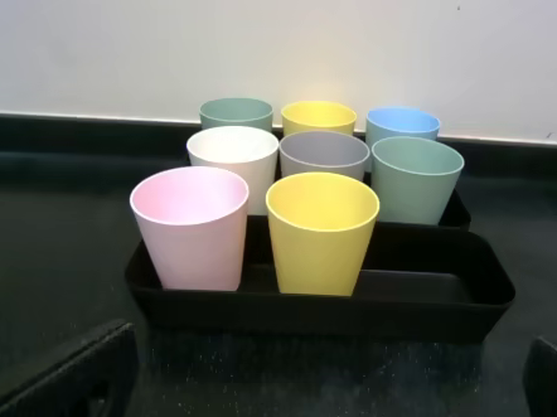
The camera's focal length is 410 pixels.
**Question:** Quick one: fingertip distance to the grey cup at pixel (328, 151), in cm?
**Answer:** 30.9

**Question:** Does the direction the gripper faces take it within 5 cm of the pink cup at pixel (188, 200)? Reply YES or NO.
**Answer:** NO

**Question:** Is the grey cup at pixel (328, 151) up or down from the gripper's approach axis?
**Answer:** down

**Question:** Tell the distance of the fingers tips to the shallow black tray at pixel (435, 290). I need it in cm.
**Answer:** 26.2

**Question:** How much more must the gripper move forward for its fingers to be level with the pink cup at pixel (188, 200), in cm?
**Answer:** 19.7

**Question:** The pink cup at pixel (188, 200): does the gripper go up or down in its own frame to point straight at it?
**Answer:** down

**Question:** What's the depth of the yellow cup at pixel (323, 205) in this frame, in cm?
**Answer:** 30.8

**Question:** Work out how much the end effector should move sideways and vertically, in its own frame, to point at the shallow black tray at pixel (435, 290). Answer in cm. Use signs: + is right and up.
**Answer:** [8.9, -12.2]

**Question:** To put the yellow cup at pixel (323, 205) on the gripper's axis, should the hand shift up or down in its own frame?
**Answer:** down

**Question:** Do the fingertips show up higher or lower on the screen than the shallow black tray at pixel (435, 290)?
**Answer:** lower

